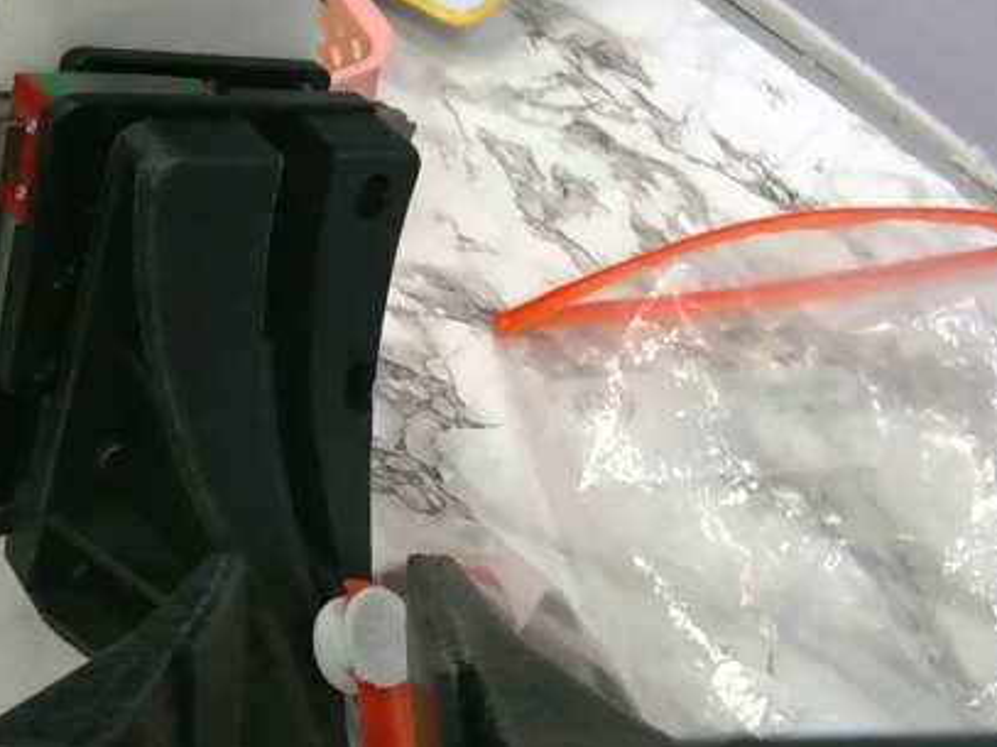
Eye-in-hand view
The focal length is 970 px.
Input: Does the end effector need a leftward or rightward shift to align with the orange zip strip @ (559, 307)?
A: left B: right
Output: B
Input: How far in the gripper's pointing direction does the orange zip strip @ (559, 307) lie beyond the fingertips?
A: 237 millimeters B: 116 millimeters
Output: A
